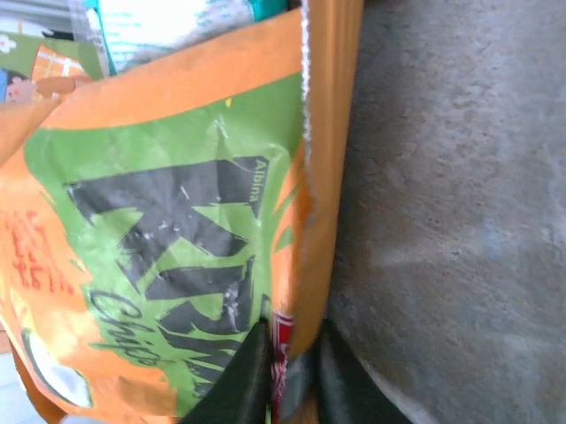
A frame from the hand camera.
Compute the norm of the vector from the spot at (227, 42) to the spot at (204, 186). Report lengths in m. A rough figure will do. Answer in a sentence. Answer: Going straight from the spot at (227, 42) to the spot at (204, 186) covers 0.03 m.
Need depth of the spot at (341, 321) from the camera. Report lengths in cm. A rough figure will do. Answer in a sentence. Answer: The distance from the camera to the spot at (341, 321) is 10 cm.
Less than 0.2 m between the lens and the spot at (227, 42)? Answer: Yes
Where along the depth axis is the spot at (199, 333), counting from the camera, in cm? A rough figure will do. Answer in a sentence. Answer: Seen from the camera, the spot at (199, 333) lies at a depth of 10 cm.
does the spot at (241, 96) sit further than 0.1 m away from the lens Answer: No
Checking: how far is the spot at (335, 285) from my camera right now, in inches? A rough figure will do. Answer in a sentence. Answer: In camera coordinates, the spot at (335, 285) has a depth of 4 in.
